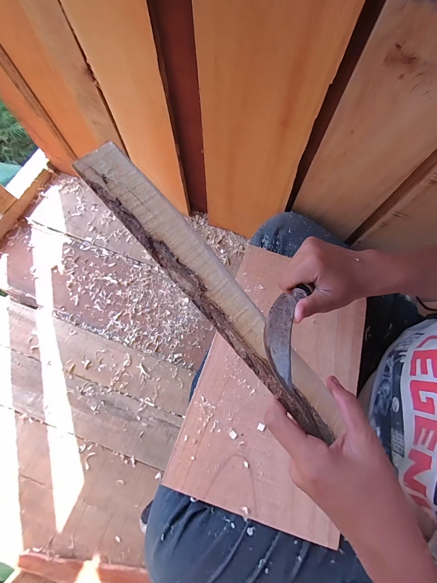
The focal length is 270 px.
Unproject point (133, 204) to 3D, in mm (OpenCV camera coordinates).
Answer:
(-68, -73, 220)

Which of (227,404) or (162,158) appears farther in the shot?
(162,158)

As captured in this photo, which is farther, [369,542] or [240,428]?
[240,428]

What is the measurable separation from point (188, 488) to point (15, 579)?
1.289ft

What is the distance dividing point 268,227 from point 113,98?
0.327 meters

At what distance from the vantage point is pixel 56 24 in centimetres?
33.6

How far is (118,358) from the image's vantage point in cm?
60.3

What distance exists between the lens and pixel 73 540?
538 millimetres

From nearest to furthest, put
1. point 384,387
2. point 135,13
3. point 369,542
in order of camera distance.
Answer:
1. point 369,542
2. point 135,13
3. point 384,387

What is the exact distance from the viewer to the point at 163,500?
368mm

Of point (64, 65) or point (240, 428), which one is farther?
point (64, 65)

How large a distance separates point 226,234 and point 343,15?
477mm

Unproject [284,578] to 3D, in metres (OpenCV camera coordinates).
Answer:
(0.080, 0.325, 0.344)

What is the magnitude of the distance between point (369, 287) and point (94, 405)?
0.552 metres

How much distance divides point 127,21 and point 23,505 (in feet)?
2.511

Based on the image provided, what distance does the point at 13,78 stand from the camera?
1.506ft

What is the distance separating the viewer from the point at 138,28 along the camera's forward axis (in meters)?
0.296

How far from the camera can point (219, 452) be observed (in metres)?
0.347

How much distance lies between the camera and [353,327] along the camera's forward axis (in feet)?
1.287

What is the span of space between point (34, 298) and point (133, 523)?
48.3 cm

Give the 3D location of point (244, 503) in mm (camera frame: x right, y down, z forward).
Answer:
(33, 234, 332)

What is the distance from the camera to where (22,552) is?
0.527 m

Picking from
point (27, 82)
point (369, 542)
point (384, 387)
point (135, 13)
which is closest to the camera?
point (369, 542)
